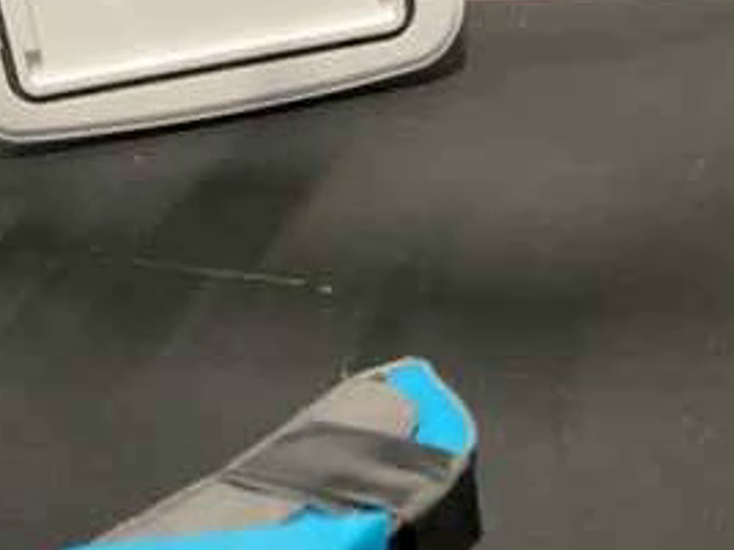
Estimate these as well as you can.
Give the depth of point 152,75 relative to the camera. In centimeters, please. The depth is 61.7 centimeters.
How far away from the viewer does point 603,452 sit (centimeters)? Looks like 36.6 centimeters.
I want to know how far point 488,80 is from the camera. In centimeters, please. I'd estimate 64.4 centimeters.
